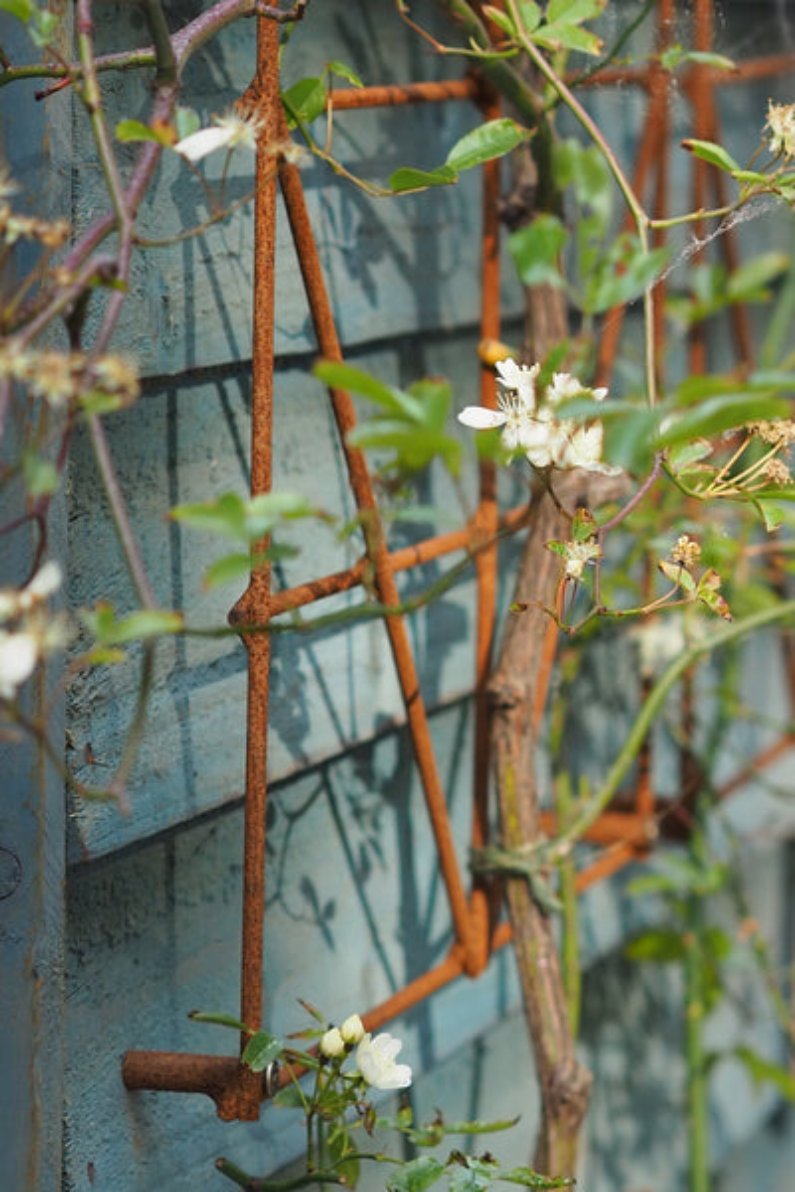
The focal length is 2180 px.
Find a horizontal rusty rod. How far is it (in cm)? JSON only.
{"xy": [396, 563], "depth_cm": 81.4}
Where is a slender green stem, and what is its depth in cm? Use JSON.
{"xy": [569, 912], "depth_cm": 97.6}
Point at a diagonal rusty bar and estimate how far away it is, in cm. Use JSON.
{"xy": [374, 549], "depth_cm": 73.1}
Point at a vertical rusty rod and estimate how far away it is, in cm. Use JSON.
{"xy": [263, 575], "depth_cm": 71.8}
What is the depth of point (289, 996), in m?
0.839
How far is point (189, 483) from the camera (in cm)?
77.3
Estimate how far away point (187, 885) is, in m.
0.791
